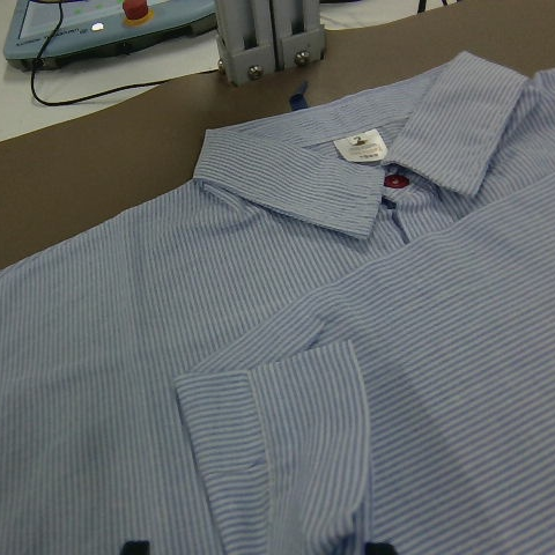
If the camera were level and pointing due north, would the shirt at column 9, row 424 be toward the east or west?
west

Does the right half of the photo contain more or less of the shirt at column 9, row 424 than the left half?
less

